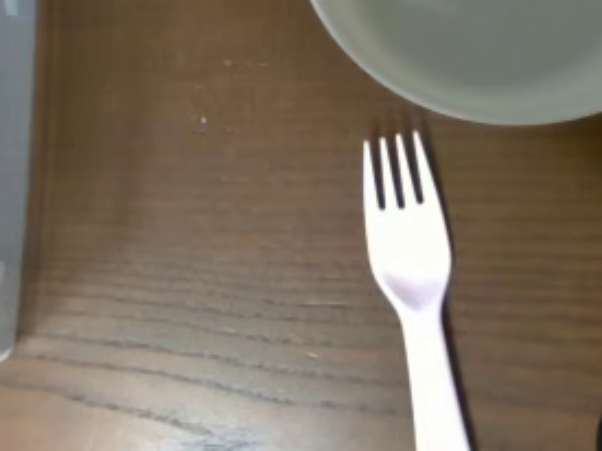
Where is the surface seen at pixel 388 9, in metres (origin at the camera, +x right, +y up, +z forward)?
(0.029, 0.071, 0.232)

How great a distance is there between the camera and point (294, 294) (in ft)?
0.79

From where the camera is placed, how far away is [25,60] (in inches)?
9.61

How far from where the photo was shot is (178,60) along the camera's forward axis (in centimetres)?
24.2

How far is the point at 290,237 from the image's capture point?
0.24m

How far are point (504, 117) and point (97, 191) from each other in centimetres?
13.9

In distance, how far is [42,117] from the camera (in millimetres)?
248

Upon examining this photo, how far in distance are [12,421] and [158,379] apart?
0.189 feet

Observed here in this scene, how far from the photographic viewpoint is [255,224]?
242 millimetres

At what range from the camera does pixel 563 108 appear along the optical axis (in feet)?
0.62

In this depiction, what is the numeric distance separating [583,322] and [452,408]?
0.05 m

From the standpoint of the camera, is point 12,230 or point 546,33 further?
point 12,230

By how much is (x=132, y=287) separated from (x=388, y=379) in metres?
0.09

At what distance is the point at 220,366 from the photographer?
9.67 inches

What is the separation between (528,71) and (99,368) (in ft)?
0.58

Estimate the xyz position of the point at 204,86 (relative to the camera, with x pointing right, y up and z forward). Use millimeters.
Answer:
(-33, 48, 241)

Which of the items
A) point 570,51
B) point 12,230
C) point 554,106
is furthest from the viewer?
point 12,230

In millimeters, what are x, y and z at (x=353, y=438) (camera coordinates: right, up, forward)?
(17, -69, 242)

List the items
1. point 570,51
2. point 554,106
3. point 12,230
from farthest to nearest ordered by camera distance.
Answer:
point 12,230 > point 570,51 > point 554,106

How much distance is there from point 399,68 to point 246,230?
0.07 metres

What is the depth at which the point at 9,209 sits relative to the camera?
0.24 meters

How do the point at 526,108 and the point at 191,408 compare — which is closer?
the point at 526,108

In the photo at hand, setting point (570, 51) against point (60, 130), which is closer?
point (570, 51)
